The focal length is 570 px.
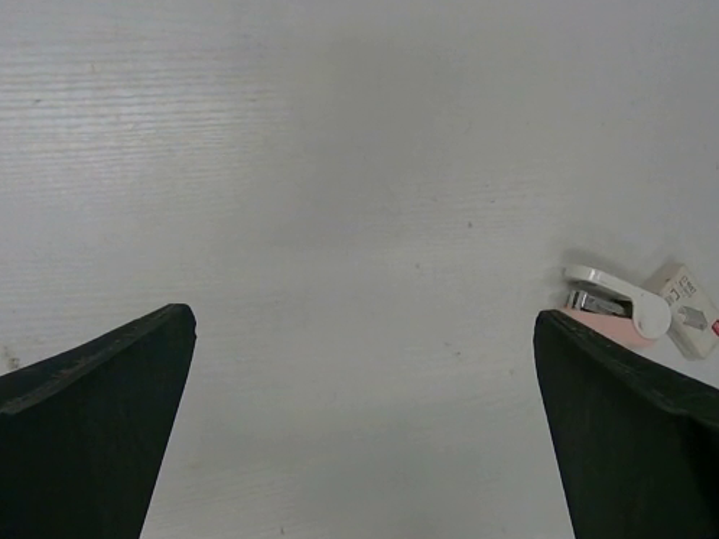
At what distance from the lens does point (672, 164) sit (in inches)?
13.79

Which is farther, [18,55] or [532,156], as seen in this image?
[532,156]

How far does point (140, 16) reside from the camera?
28.3cm

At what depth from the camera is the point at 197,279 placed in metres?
0.287

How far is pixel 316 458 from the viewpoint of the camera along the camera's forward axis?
11.78 inches

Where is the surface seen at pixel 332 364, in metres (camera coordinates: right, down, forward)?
(-0.014, 0.050, 0.302)

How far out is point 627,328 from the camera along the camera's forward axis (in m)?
0.314

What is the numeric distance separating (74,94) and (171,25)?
0.059m

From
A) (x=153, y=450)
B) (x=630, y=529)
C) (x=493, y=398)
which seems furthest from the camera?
(x=493, y=398)

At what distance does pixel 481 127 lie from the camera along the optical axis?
0.322 meters

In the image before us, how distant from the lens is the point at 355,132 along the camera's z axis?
1.005ft

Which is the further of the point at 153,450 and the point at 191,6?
the point at 191,6

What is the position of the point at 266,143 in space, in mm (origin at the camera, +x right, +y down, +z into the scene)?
(-48, -66, 296)

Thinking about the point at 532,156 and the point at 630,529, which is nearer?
the point at 630,529

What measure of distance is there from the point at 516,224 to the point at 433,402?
11.2 cm

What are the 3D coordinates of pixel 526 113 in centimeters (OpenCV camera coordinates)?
(9.9, -9.3, 32.9)

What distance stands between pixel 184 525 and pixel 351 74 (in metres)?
0.249

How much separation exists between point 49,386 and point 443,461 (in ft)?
0.845

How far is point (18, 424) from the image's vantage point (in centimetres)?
8.2

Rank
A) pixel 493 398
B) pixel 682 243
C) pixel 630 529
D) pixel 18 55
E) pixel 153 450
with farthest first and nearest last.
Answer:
pixel 682 243 → pixel 493 398 → pixel 18 55 → pixel 153 450 → pixel 630 529

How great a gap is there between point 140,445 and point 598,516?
0.093 meters

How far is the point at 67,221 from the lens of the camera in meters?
0.275

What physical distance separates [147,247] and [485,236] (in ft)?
0.596
